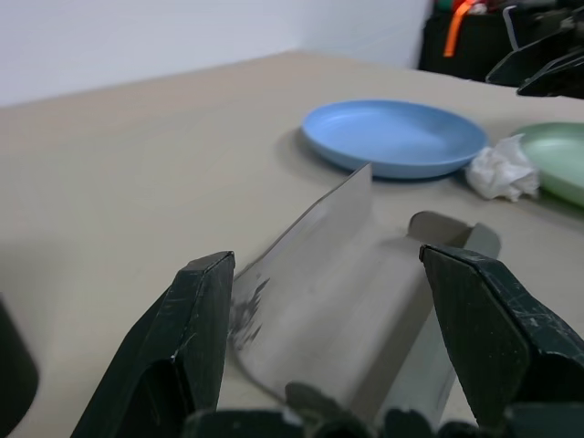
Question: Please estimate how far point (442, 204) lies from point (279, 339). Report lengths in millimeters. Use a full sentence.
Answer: The Euclidean distance from point (442, 204) to point (279, 339) measures 186 millimetres.

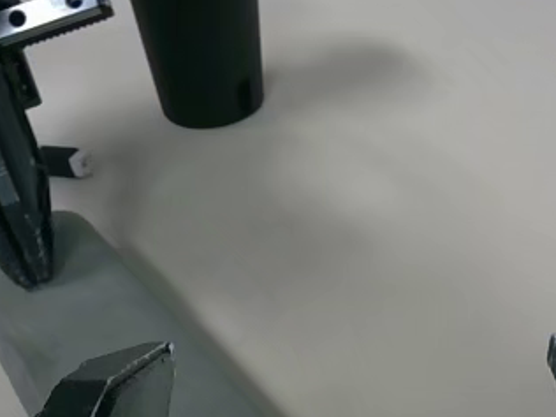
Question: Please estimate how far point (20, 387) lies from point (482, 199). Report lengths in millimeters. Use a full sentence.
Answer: The Euclidean distance from point (20, 387) to point (482, 199) measures 201 millimetres.

